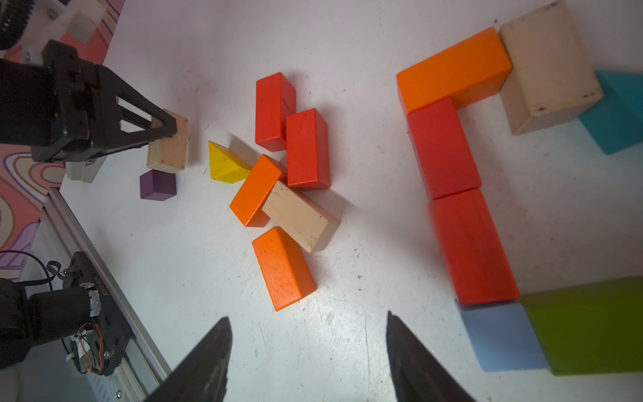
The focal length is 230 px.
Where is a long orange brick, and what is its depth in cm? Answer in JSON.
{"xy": [465, 73], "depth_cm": 14.5}
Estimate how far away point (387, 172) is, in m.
0.188
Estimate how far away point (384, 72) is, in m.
0.199
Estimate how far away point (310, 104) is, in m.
0.228
